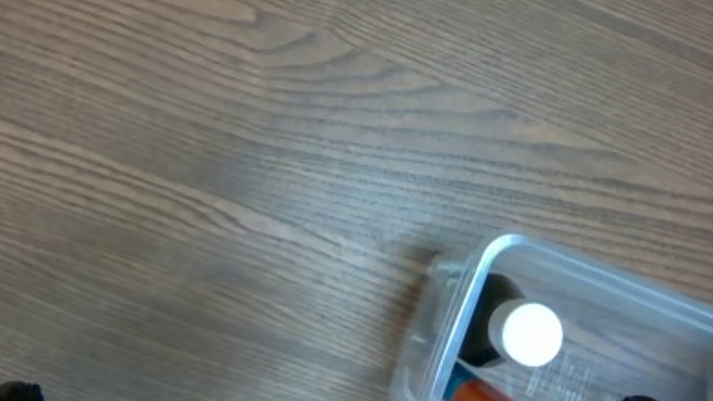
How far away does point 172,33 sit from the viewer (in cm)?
37.0

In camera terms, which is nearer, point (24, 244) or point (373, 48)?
point (24, 244)

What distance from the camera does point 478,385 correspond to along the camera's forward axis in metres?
0.309

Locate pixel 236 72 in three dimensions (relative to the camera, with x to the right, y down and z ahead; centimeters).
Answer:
(-7.7, -8.1, 37.6)

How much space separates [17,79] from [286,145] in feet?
0.553

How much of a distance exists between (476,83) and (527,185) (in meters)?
0.077

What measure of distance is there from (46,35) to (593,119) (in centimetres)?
36.3

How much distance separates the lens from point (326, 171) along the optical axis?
0.383 metres

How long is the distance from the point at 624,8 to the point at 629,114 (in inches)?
2.99

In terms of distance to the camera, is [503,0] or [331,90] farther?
[503,0]

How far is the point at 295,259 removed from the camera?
37.6cm

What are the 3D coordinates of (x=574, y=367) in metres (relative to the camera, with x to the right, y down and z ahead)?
(0.147, 0.112, 0.406)

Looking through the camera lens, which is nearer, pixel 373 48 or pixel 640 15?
pixel 373 48

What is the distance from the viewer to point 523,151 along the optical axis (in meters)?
0.409

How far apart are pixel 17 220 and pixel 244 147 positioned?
0.143 metres

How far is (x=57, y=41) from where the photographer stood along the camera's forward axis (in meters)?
0.357

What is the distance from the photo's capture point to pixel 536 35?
1.365 ft

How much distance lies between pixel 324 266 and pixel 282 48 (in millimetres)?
142

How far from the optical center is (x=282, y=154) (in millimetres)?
378

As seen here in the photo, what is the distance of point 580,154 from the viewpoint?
417 millimetres

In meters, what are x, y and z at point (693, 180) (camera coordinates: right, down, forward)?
(0.239, -0.014, 0.432)
